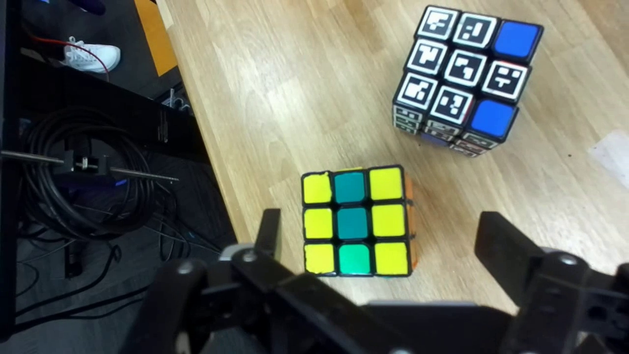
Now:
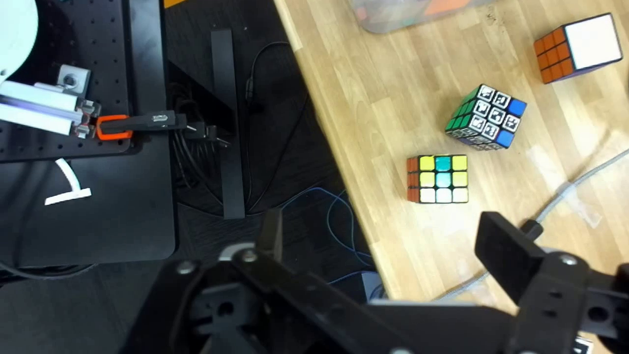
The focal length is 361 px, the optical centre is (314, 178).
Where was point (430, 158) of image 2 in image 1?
[323, 178]
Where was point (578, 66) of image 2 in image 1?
out of view
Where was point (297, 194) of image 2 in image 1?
hidden
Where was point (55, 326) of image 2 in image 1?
out of view
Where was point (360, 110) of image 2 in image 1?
[252, 106]
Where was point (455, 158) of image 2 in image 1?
[375, 174]
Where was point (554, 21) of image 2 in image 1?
out of view
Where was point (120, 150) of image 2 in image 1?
out of view
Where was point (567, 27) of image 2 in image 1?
out of view
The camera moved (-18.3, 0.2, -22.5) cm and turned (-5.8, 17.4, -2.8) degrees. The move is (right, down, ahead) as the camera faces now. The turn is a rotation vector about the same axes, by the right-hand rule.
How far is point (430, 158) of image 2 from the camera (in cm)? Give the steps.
Match in image 1: (323, 178)
Lens distortion: small
With the camera's turn undone = (323, 178) rotated by (5.8, -17.4, 2.8) degrees = (211, 138)
Disparity in x = 211 - 430 = -219 px
Pixels from centre = 211 - 314 = -103 px
Depth = (focal length · move right - pixels from centre · move ahead) / disparity = (361 · (-18.3) - (-103) · (-22.5)) / (-219) = (-6606.3 - 2317.5) / (-219) = -8923.8 / (-219) = 40.7 cm
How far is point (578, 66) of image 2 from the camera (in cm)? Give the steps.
Match in image 1: out of view, so can't triangulate
Estimated depth ≈ 40.8 cm
